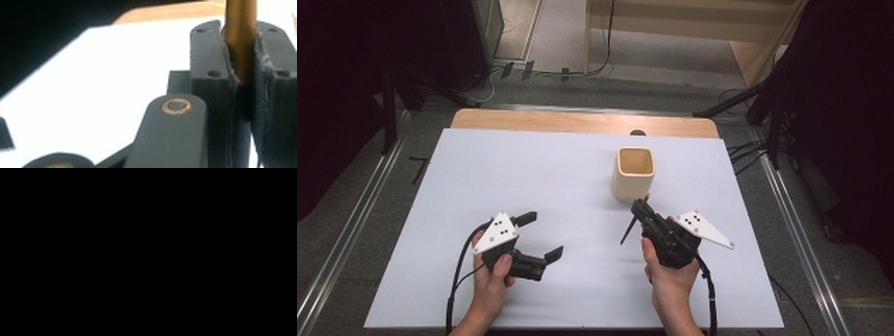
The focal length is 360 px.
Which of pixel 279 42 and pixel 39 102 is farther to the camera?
pixel 39 102

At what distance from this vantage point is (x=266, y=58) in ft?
0.280

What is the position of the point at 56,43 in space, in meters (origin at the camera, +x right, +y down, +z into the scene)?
(-0.324, -0.149, 1.367)

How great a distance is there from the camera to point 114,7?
1.569 meters

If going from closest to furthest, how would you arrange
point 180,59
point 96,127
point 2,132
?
1. point 2,132
2. point 96,127
3. point 180,59

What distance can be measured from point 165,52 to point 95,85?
10.0 centimetres

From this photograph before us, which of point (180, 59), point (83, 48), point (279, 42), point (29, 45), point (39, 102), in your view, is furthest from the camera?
point (29, 45)

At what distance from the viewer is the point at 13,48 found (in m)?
1.246

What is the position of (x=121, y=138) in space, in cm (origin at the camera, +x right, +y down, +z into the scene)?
(-2.5, 5.4, 36.4)

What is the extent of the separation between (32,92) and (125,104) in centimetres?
19.4

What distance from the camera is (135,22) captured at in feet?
1.965

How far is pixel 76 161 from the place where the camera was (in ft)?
0.220

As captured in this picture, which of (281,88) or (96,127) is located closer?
(281,88)

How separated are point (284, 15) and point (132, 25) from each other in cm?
26.0

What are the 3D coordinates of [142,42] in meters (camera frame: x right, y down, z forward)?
(-0.006, -0.061, 0.527)

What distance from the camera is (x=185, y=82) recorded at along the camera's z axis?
0.092 m

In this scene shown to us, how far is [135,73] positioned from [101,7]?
1117 millimetres

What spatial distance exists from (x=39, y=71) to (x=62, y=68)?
0.160ft

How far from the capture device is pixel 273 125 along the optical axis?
0.080 m

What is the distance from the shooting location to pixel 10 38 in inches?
48.67

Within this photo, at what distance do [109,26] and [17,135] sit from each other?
248mm

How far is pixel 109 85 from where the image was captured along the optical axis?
0.463m

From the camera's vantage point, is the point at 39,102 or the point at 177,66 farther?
the point at 39,102
